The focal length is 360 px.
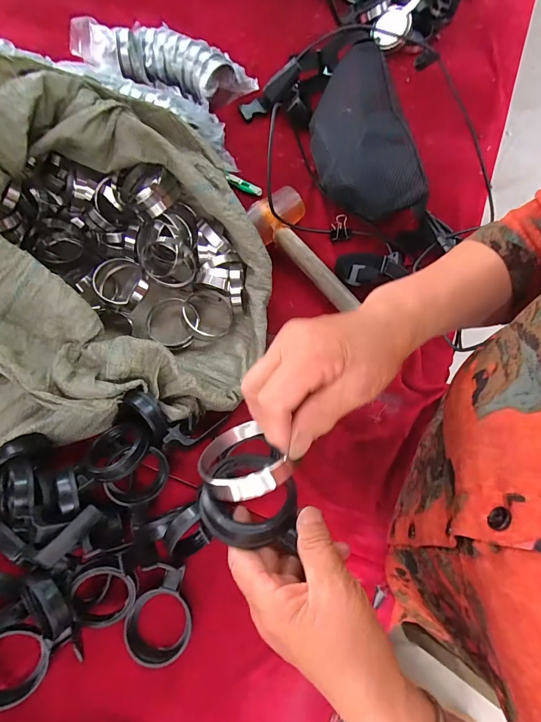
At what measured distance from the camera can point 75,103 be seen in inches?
16.05

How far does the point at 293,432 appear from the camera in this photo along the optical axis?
22.2cm

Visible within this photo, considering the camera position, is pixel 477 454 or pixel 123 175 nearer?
pixel 477 454

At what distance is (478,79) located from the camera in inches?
27.23

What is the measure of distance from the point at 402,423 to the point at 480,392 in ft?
0.855

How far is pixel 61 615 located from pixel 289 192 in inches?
22.76

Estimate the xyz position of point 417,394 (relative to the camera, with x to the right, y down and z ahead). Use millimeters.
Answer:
(192, 44, 474)

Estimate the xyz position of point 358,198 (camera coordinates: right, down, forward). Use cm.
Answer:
(12.9, -24.0, 53.5)

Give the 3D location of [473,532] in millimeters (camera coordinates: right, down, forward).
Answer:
(110, 93, 197)

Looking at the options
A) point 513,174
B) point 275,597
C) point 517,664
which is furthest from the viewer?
point 513,174

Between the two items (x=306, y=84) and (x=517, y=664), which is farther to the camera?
(x=306, y=84)

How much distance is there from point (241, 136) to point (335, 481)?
572 millimetres

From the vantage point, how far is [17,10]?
767 mm

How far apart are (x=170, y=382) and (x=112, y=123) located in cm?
30.1

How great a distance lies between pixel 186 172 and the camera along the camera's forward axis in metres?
0.425

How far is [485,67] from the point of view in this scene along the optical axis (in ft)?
2.313

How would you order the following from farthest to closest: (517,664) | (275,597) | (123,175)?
(123,175) > (275,597) > (517,664)

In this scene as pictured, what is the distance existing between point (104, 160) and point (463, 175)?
22.06 inches

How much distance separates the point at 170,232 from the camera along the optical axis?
0.463 metres

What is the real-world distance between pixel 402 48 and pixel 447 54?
10.0 cm

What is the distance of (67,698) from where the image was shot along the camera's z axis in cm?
40.3

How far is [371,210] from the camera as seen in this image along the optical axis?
0.534 m

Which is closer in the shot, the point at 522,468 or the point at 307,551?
the point at 522,468
